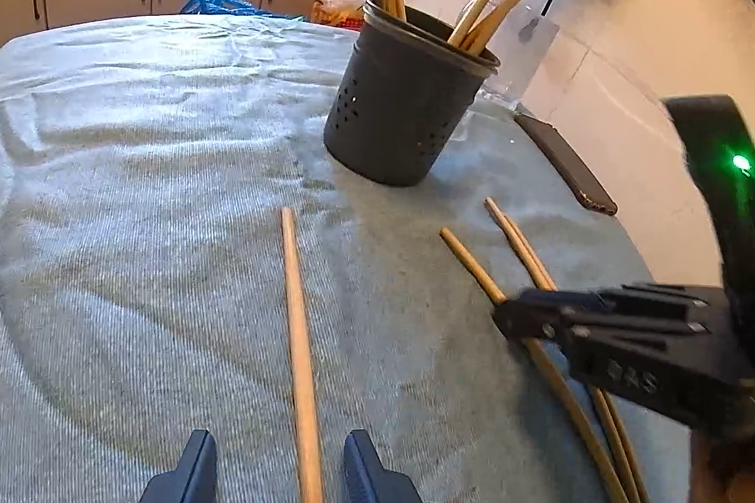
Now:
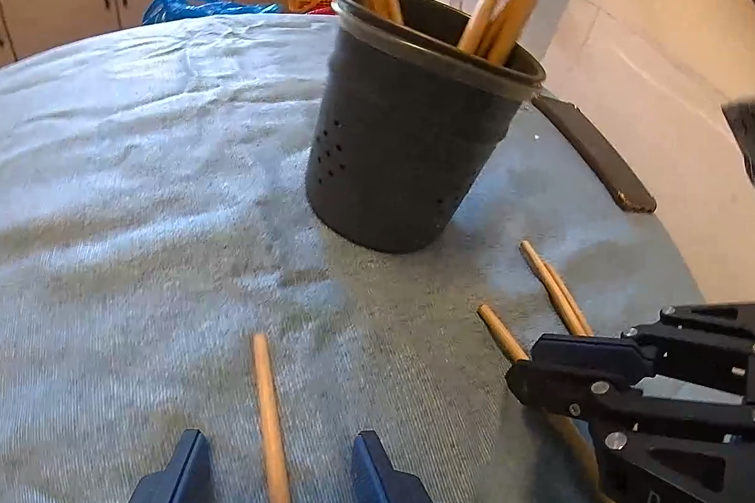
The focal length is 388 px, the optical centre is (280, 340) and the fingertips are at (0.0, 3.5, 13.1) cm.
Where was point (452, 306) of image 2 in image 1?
[428, 225]
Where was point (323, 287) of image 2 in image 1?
[333, 193]
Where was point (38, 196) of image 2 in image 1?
[110, 112]
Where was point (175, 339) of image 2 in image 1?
[223, 204]
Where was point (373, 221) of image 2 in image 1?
[373, 156]
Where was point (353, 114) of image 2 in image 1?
[367, 76]
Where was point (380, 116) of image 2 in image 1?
[387, 79]
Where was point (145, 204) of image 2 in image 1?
[201, 128]
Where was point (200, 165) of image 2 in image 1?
[244, 112]
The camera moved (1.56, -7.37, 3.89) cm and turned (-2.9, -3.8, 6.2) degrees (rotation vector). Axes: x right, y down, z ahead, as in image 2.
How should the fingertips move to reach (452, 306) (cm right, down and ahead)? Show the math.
In image 1: (428, 225)
Lens distortion: too large to triangulate
Depth by eye ~ 16.0 cm
Right of the camera ~ 7.6 cm
Down from the camera ~ -1.5 cm
Offset = (right, down, depth) - fingertips = (7.6, -1.5, 16.0) - (0.0, 3.5, 13.1) = (7.6, -5.0, 2.9) cm
Between the fingers? no
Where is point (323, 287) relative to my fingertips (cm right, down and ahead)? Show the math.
In image 1: (333, 193)
Lens distortion: too large to triangulate
Depth by eye ~ 15.8 cm
Right of the camera = (x - centre x) * depth / focal length = (323 - 280) * 15.8 / 388 = 1.8 cm
Down from the camera = (y - centre y) * depth / focal length = (287 - 340) * 15.8 / 388 = -2.2 cm
Offset = (right, down, depth) - fingertips = (1.8, -2.2, 15.8) - (0.0, 3.5, 13.1) = (1.8, -5.7, 2.7) cm
Between the fingers? no
